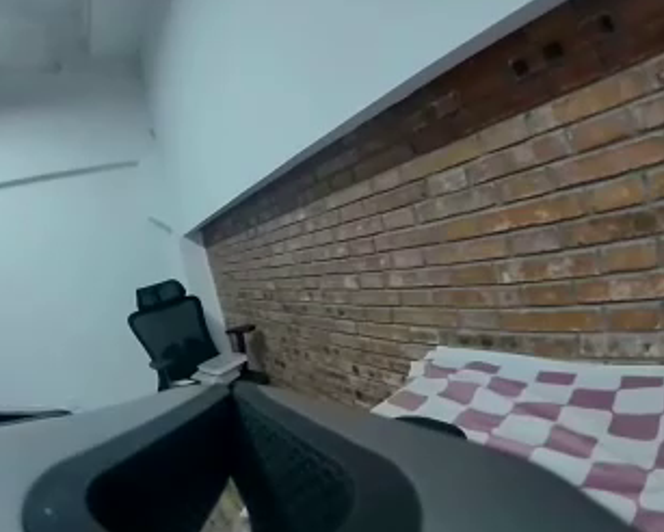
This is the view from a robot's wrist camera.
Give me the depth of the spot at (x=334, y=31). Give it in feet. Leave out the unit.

2.4

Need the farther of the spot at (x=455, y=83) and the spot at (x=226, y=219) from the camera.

spot at (x=226, y=219)

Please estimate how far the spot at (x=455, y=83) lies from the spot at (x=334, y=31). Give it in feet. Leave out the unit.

1.1

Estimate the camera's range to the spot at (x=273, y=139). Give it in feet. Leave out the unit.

3.5

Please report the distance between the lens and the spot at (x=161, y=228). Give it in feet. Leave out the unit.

7.6

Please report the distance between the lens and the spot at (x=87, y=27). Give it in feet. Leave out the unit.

5.2

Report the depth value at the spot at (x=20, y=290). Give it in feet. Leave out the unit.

5.5

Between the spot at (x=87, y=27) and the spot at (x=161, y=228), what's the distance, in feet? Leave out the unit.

5.6

